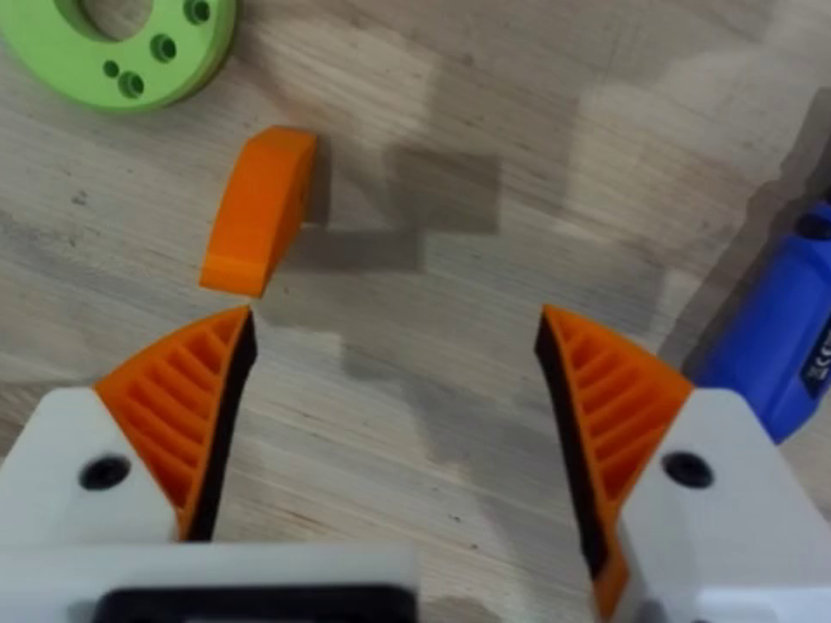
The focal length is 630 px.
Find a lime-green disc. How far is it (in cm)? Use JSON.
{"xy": [127, 77], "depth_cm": 24.6}
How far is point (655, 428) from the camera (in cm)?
13.1
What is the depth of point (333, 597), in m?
0.09
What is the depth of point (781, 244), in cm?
25.8
